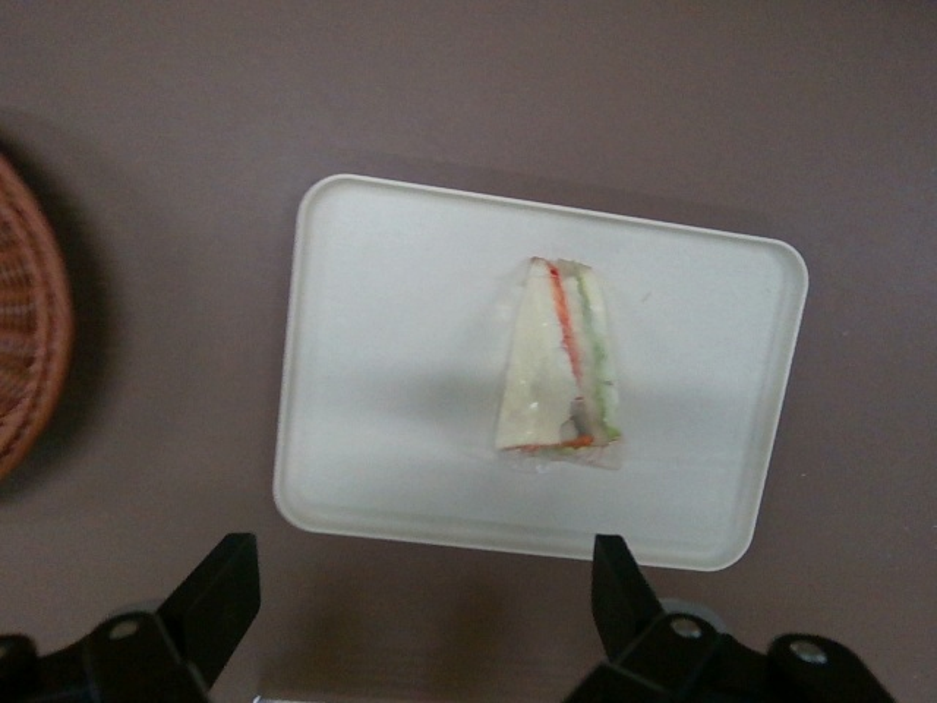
Q: Where do I need to move, side to side and up and down, to be pointing at the basket at (27, 330) (m)? Round it.
A: 0.30 to the left and 0.03 up
